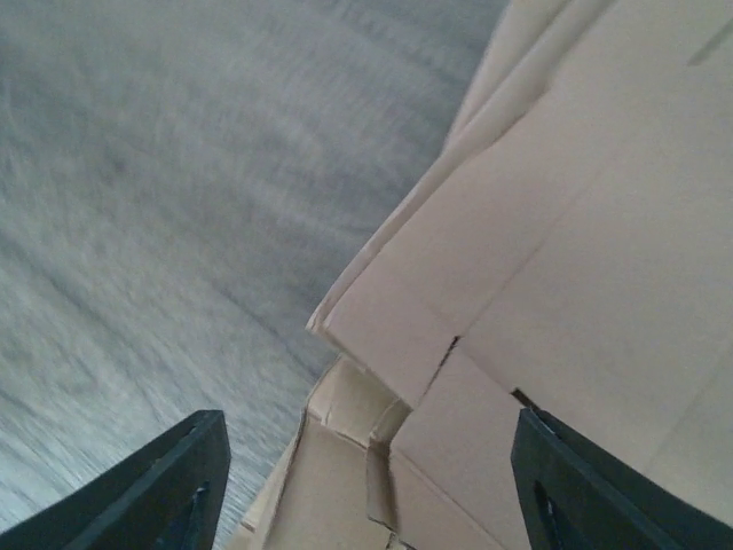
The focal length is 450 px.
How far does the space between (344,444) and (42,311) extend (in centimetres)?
15.1

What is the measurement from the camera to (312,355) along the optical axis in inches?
8.05

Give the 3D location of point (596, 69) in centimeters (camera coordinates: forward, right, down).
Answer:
(19.8, 10.4, -9.2)

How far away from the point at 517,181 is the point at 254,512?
0.574 ft

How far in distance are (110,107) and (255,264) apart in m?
0.114

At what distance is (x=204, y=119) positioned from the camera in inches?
8.96

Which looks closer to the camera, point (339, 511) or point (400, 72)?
point (339, 511)

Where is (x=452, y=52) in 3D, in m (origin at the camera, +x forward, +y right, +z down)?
(0.241, 0.048, -0.121)

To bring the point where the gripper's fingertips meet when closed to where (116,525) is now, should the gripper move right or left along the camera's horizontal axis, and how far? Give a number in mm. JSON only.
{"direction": "left", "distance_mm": 33}

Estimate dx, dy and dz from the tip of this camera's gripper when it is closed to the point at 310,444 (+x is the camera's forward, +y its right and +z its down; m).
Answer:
(0.086, -0.023, 0.034)

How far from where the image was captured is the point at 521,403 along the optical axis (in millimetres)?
177

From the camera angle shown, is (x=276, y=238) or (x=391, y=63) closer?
(x=276, y=238)

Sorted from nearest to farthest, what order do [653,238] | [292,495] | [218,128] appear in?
[292,495]
[653,238]
[218,128]

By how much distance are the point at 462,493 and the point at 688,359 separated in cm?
11.7

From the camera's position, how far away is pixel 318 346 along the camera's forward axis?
0.675ft

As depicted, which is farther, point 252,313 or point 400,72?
point 400,72

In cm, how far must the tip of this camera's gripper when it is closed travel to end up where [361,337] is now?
6.8

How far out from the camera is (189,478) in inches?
3.02

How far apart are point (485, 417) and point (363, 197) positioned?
116 millimetres

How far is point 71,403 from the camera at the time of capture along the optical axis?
19.6 centimetres

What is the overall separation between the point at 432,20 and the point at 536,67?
77 millimetres

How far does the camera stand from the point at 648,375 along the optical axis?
186 mm

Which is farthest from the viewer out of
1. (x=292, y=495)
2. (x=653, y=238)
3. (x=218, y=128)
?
(x=218, y=128)

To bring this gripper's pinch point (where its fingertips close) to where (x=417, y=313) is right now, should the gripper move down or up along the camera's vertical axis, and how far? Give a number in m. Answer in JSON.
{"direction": "up", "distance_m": 0.019}

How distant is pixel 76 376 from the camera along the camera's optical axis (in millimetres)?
199

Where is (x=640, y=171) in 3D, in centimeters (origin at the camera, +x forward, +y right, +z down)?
(20.0, 12.5, -4.7)

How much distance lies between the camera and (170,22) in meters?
0.239
